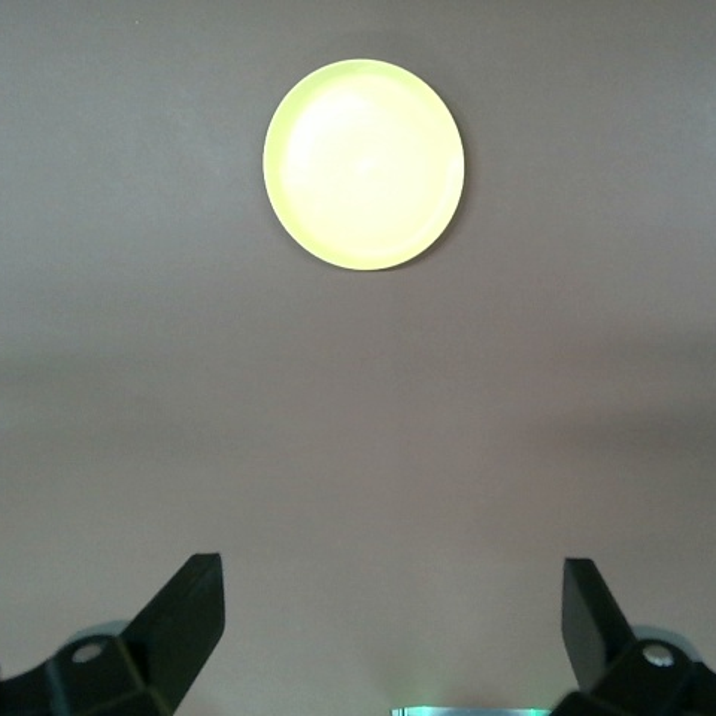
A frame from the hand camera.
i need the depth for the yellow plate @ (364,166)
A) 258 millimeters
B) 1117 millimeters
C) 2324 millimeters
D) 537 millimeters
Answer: D
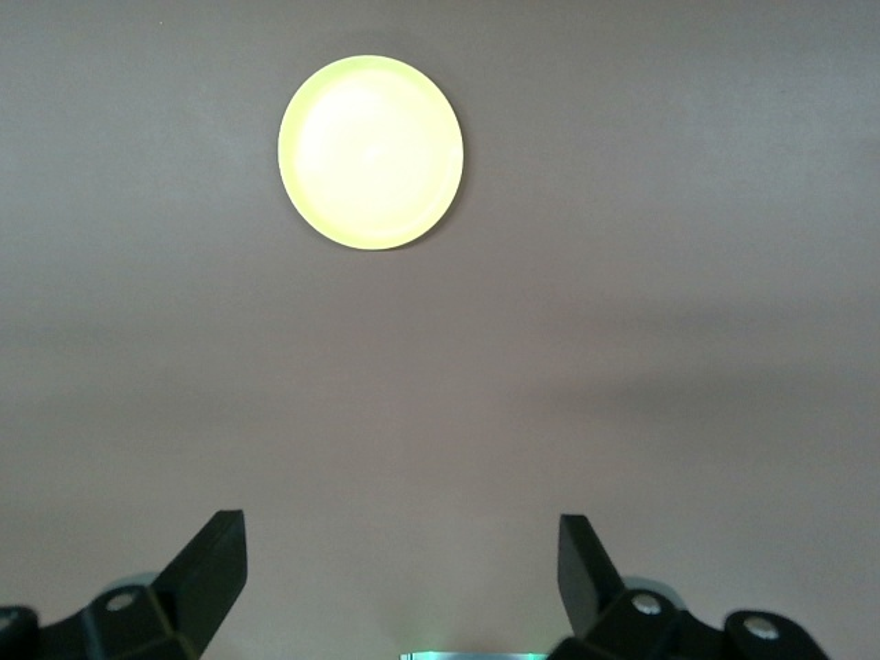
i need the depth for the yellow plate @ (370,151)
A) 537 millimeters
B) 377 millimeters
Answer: A
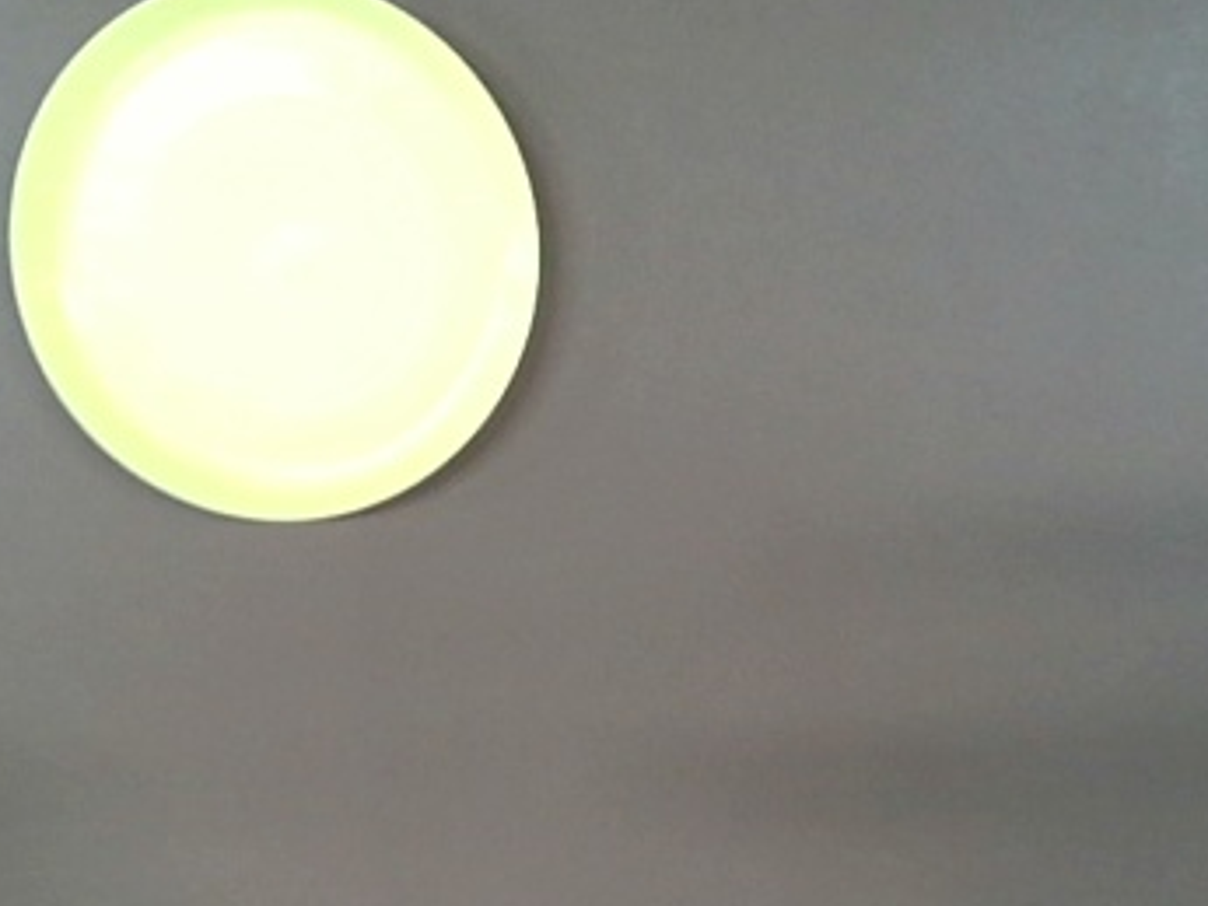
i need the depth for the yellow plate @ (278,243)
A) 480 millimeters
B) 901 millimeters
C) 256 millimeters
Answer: A
